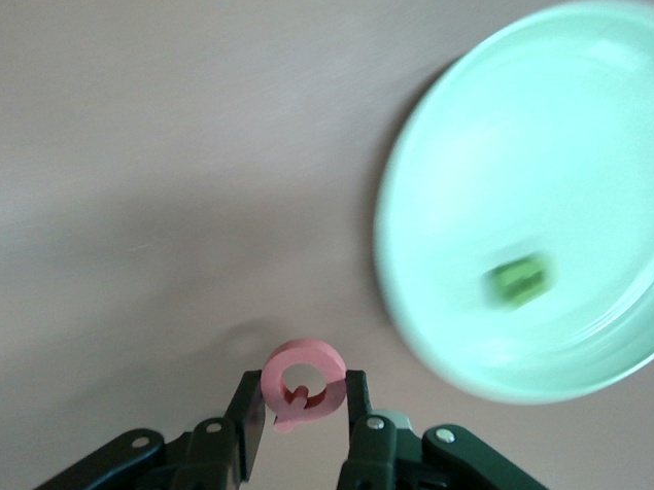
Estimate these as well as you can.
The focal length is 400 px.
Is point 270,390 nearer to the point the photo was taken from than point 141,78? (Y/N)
Y.
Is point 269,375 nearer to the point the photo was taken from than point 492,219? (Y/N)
Y.
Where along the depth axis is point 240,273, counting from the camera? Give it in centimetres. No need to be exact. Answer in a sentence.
The range from the camera to point 240,273 is 21 cm.
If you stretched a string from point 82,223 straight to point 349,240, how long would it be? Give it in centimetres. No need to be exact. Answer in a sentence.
The straight-line distance between point 82,223 and point 349,240 is 13 cm.
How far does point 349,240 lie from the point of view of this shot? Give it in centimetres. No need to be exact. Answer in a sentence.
Point 349,240 lies at roughly 21 cm from the camera.
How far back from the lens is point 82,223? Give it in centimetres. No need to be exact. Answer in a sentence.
By my estimate, point 82,223 is 19 cm from the camera.
